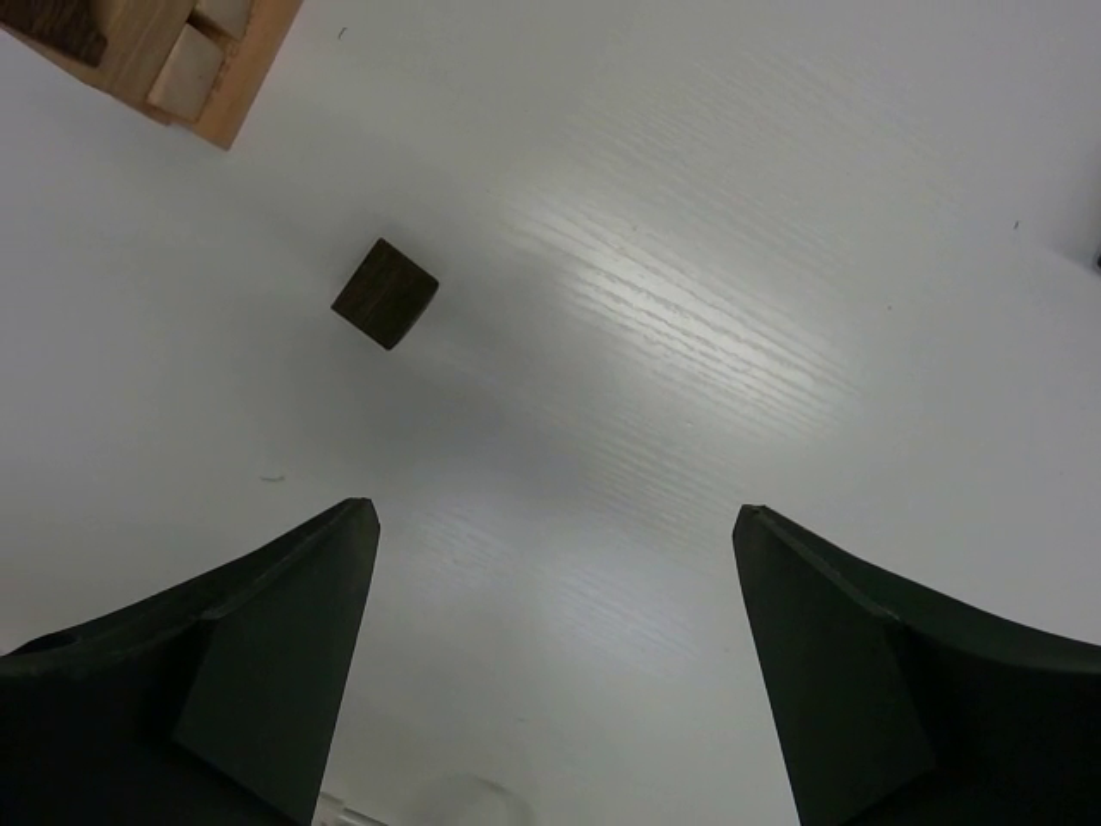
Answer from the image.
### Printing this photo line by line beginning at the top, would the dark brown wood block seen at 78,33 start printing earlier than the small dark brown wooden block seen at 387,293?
yes

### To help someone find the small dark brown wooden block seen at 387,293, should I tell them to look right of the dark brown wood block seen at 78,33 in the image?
yes

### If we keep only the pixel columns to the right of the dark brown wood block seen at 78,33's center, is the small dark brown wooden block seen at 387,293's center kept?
yes

